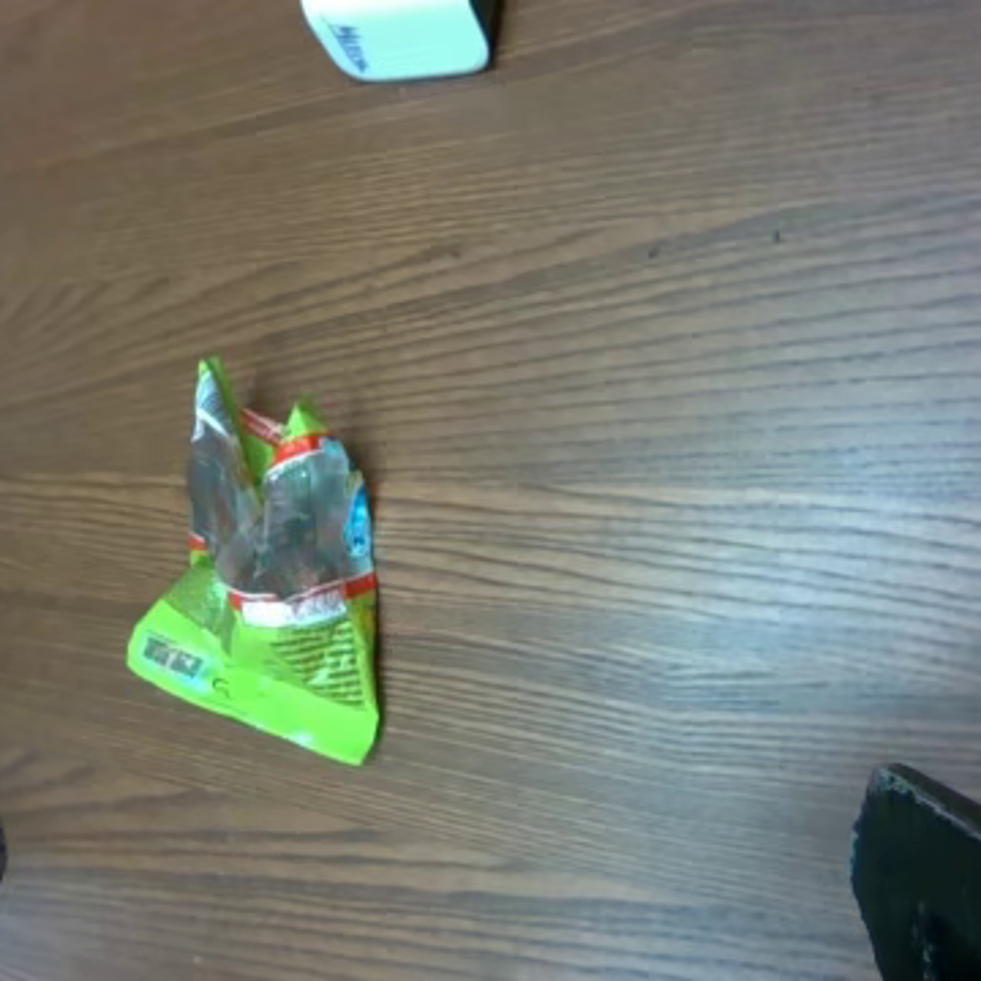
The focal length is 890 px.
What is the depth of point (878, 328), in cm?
35.0
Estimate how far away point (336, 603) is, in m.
0.41
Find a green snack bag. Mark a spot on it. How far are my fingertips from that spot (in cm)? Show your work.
Where the fingertips would meet: pixel (420, 810), depth ≈ 9.5 cm
Green snack bag: pixel (252, 641), depth ≈ 41.0 cm
Ahead = object depth - fingertip depth = 41.0 - 9.5 = 31.5 cm
Right of the fingertips ≈ -7.9 cm
Down from the fingertips ≈ 3.7 cm
Total distance = sqrt(ahead^2 + right^2 + down^2) = sqrt(31.5^2 + (-7.9)^2 + 3.7^2) = 32.7 cm
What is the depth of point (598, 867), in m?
0.37
